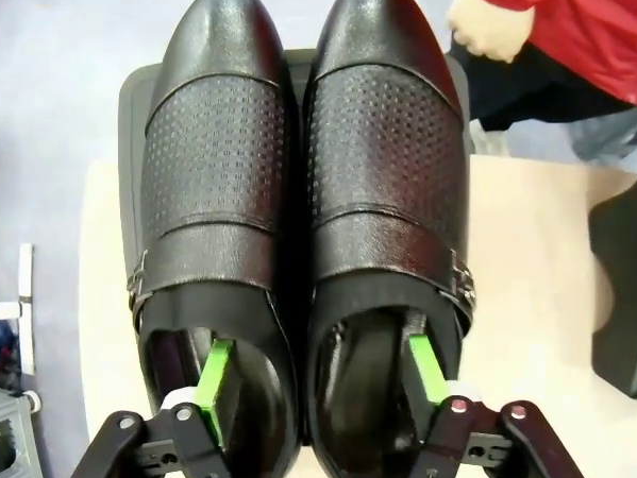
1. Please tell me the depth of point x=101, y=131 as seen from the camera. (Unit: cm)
128 cm.
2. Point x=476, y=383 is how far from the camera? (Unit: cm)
30 cm.
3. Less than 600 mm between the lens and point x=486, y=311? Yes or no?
Yes.
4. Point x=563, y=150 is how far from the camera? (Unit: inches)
About 49 in.
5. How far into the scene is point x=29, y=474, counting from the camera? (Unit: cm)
94 cm or so.
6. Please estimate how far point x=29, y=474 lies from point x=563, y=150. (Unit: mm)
Best guess: 2377 mm.
